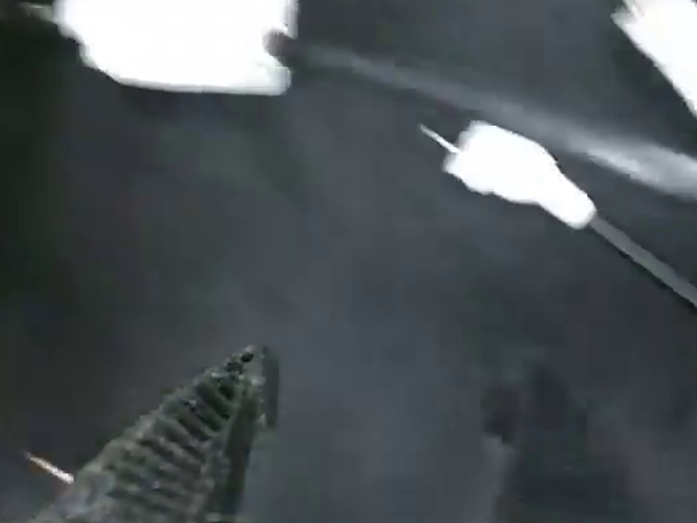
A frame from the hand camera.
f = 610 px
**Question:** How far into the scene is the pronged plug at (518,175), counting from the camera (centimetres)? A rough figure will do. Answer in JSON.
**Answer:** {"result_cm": 19}

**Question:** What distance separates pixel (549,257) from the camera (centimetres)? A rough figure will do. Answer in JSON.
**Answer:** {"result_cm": 20}

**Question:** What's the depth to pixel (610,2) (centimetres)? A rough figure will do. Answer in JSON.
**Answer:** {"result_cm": 17}

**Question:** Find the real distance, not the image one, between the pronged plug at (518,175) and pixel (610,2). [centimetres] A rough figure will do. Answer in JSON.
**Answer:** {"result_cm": 5}

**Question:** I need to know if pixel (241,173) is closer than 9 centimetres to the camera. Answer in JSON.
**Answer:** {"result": false}

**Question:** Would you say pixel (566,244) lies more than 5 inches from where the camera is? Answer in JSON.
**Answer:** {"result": true}

